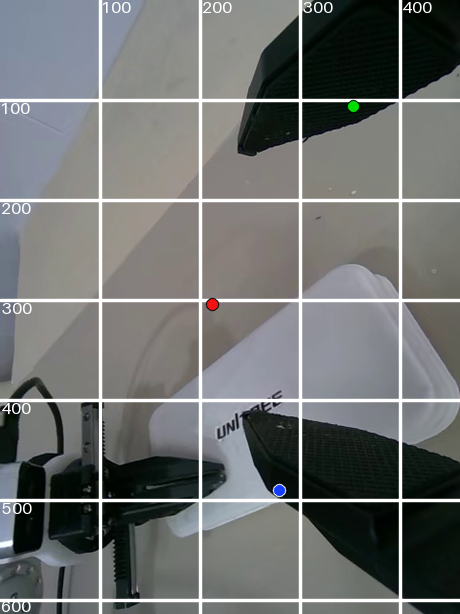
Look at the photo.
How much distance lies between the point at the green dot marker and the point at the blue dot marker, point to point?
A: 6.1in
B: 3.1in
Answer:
B
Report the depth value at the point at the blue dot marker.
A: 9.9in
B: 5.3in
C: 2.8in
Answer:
C
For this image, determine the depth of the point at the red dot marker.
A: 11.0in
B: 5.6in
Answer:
A
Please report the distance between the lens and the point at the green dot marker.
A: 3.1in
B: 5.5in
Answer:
A
